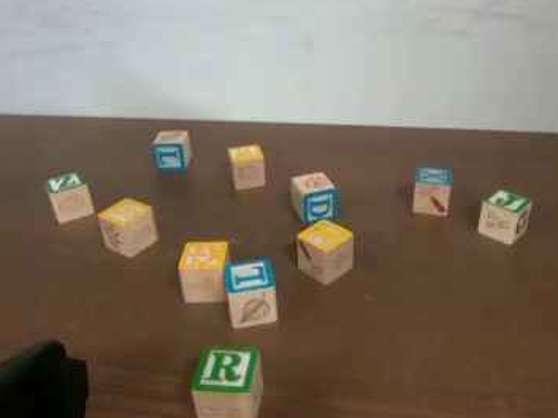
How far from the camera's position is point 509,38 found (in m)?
0.532

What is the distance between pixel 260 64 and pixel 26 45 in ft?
0.949

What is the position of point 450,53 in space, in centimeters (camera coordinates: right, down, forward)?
(19.2, -17.4, 55.2)

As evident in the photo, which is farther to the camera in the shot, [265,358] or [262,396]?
[265,358]

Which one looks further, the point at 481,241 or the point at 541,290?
the point at 481,241

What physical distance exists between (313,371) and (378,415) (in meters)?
0.047

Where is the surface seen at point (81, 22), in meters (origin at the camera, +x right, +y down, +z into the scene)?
(-0.229, -0.219, 0.611)

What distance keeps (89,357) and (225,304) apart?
0.296 ft

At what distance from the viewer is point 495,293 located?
357 millimetres

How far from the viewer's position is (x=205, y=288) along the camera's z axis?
1.185 ft

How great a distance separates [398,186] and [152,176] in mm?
246

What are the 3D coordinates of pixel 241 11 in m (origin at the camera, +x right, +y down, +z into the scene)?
(-0.041, -0.221, 0.571)

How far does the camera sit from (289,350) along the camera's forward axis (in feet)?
1.069

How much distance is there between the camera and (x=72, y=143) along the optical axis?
24.14 inches

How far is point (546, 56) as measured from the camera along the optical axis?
53.5cm

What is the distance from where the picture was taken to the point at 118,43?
0.618 meters

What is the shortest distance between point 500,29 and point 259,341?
1.386 feet

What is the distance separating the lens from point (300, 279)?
1.258 ft

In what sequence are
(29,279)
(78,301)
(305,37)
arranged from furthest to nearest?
(305,37)
(29,279)
(78,301)

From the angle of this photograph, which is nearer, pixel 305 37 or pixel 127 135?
pixel 305 37

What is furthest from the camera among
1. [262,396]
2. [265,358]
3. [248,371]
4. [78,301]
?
[78,301]

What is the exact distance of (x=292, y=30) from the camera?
571mm

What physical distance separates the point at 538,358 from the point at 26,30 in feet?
2.103
